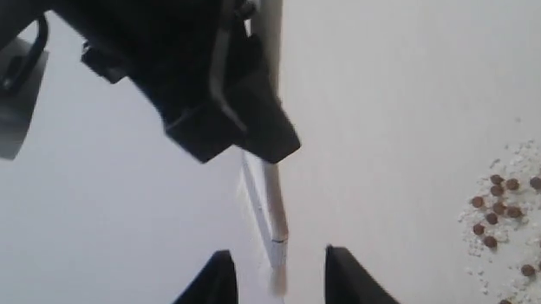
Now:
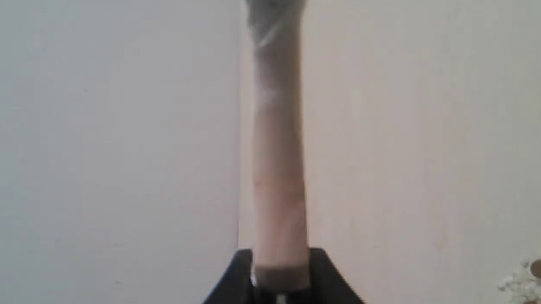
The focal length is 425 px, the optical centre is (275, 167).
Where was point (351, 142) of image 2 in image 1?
[344, 144]
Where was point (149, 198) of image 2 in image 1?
[197, 220]
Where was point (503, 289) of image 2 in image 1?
[460, 221]
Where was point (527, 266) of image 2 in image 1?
[470, 202]
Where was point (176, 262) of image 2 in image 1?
hidden
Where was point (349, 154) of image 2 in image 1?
[344, 153]
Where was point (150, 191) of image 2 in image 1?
[196, 214]
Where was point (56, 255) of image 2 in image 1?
[141, 276]
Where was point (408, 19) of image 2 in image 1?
[365, 49]
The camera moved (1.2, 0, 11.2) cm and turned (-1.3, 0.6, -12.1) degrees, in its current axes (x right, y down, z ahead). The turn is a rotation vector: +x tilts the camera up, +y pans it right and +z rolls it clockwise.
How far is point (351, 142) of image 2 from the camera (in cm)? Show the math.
In image 1: (344, 144)
Lens distortion: small
Corrected for the turn = (344, 144) rotated by (1.3, -0.6, 12.1) degrees = (344, 149)
Parallax in x = 344 − 351 = -7 px, too small to triangulate
Depth by eye ≈ 33.4 cm
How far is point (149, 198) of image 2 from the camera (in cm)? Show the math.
In image 1: (197, 220)
Lens distortion: small
Corrected for the turn = (197, 220) rotated by (1.3, -0.6, 12.1) degrees = (184, 192)
Parallax in x = 184 − 149 = 35 px
Pixels from centre = 184 − 275 = -91 px
Depth = (focal length × move right − pixels from centre × move ahead) ÷ parallax = (425 × 1.2 − (-91) × 11.2) ÷ 35 = (510 − (-1019.2)) ÷ 35 = 1529.2 ÷ 35 = 43.7 cm
